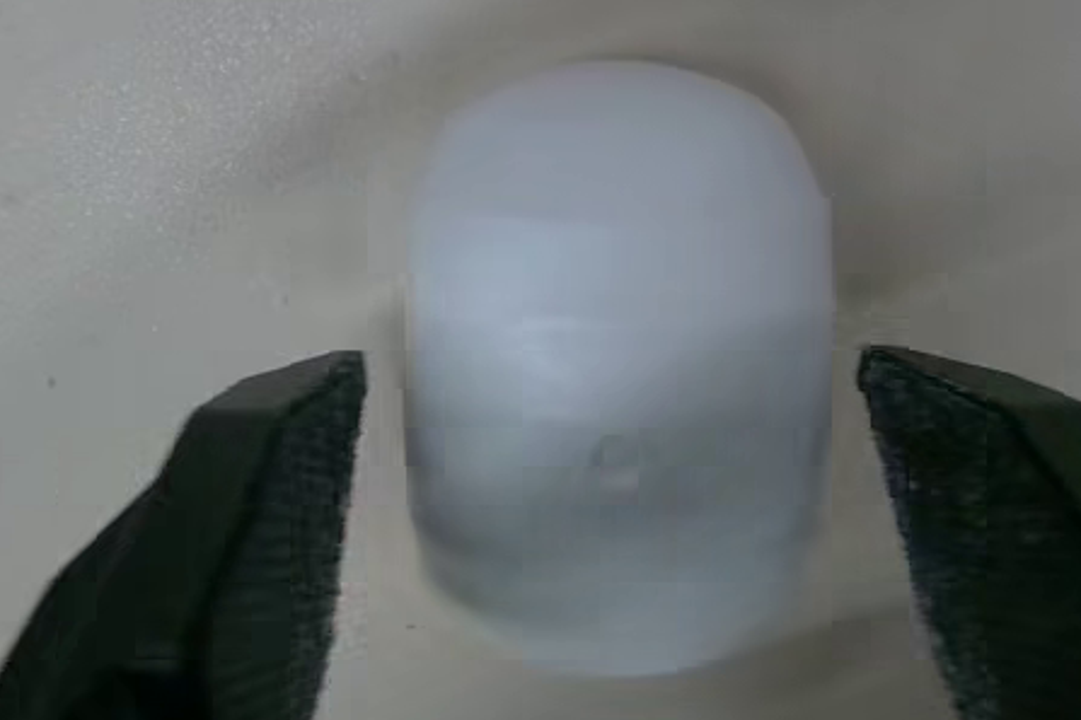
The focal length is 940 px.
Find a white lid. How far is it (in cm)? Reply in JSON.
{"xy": [615, 286], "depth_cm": 8.0}
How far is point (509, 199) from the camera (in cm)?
8.4
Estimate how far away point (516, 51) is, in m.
0.10
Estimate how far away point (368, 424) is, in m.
0.11
